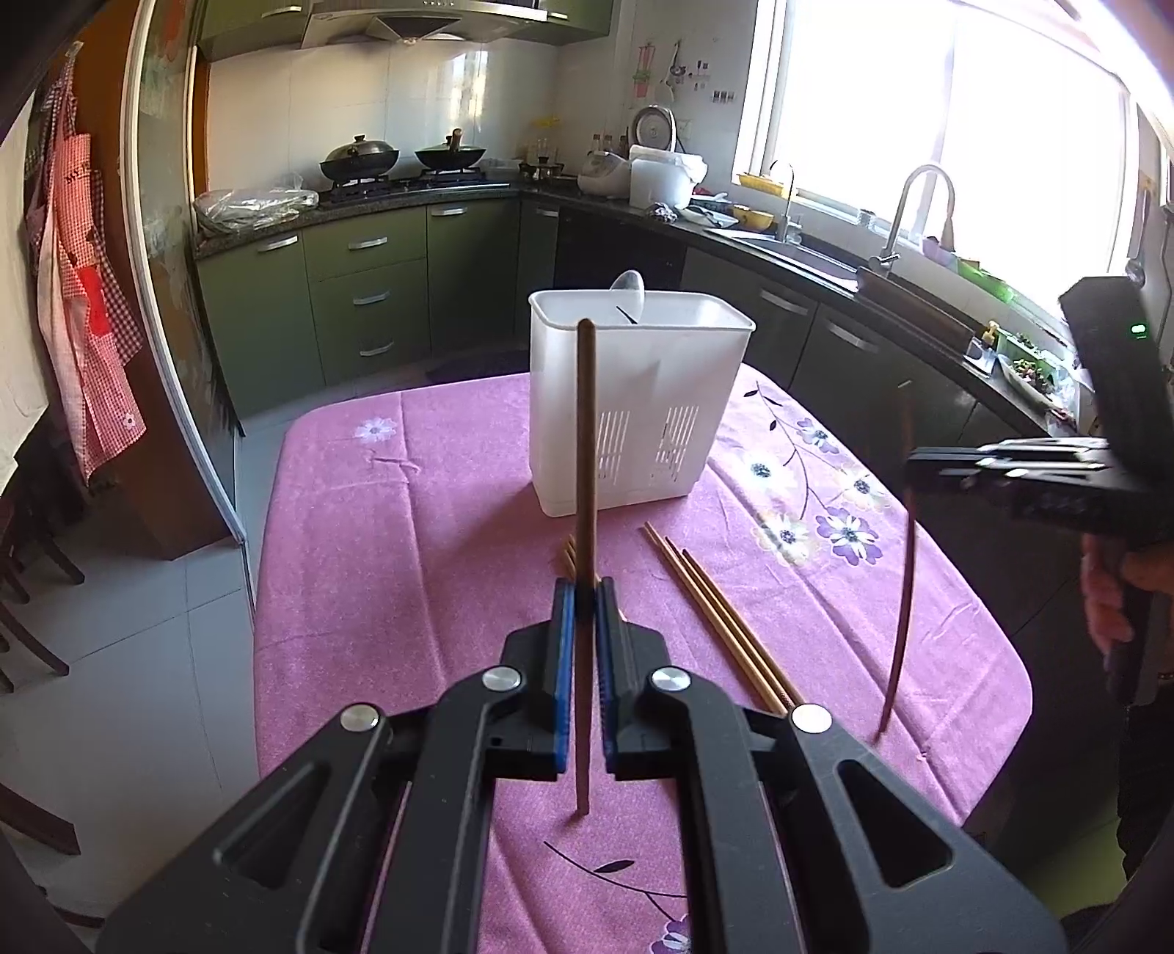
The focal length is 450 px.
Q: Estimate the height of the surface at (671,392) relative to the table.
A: 10.8 centimetres
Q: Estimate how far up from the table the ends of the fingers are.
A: 14.0 centimetres
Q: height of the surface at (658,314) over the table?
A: 14.2 centimetres
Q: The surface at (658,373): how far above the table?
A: 12.3 centimetres
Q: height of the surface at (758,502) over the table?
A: 0.0 centimetres
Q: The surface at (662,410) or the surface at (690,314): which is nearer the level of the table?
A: the surface at (662,410)
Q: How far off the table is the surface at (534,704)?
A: 17.2 centimetres
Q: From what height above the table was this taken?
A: 25.3 centimetres
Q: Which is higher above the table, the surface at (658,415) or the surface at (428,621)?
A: the surface at (658,415)
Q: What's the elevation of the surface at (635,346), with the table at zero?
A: 14.3 centimetres
